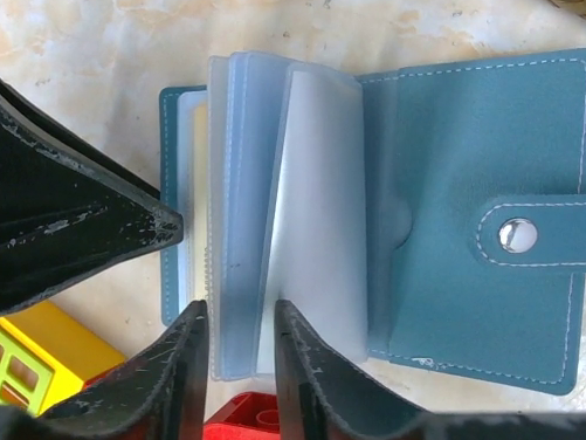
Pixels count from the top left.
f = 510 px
The surface at (x=138, y=157) sits 22.6 centimetres from the camera.
As far as I can tell, the surface at (x=567, y=141) is 15.9 centimetres from the camera.
The camera's distance to the surface at (x=471, y=176) comes out to 17.1 centimetres.
With the surface at (x=234, y=33) set to zero depth, the surface at (x=29, y=19) sits at 3.3 centimetres.
The surface at (x=500, y=359) appears at a camera distance of 17.3 centimetres.
The vector from the surface at (x=234, y=33) to the surface at (x=567, y=141) has a length of 12.8 centimetres.
The surface at (x=474, y=11) lies at roughly 17.9 centimetres from the camera.
